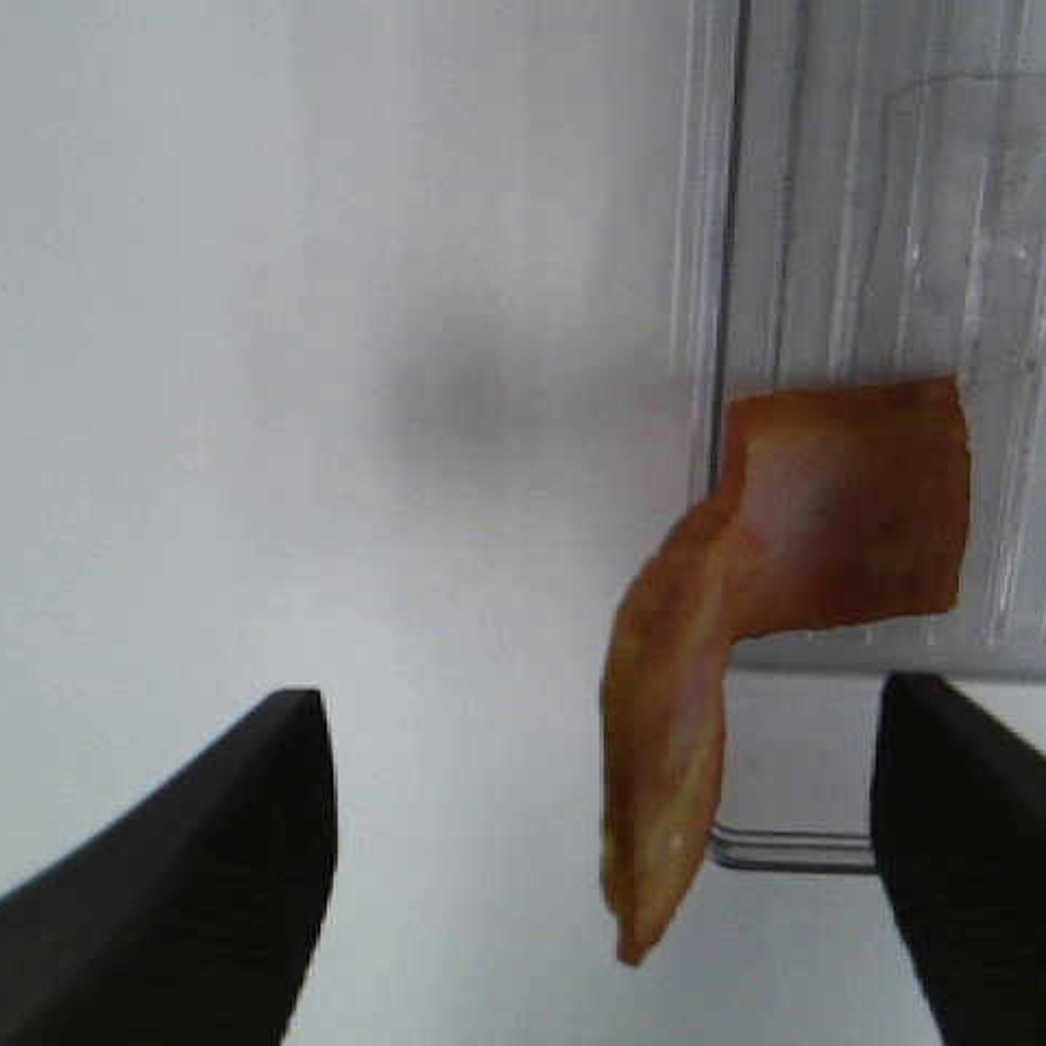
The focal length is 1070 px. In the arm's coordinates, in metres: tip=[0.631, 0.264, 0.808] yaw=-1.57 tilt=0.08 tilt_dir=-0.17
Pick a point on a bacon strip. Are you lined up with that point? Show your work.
Bacon strip: pixel (833, 521)
Spot straight below the gripper: (594, 758)
Gap right in the image ~ 0.043 m
Gap up in the image ~ 0.005 m
Image right, in the arm's axes = (cos(yaw), sin(yaw)) = (cos(-1.57), sin(-1.57)) = (0.001, -1.000)
Image up, in the arm's axes = (-sin(yaw), cos(yaw)) = (1.000, 0.001)
Move = gap right * image right + gap up * image up = 0.043 * (0.001, -1.000) + 0.005 * (1.000, 0.001) = (0.005, -0.043) m
New position = tip + move = (0.631, 0.264) + (0.005, -0.043) = (0.636, 0.221) m
Distance to move = sqrt(0.005**2 + (-0.043)**2) = 0.043 m
Lined up (within 0.02 m)? 0.043 >= 0.02, so no
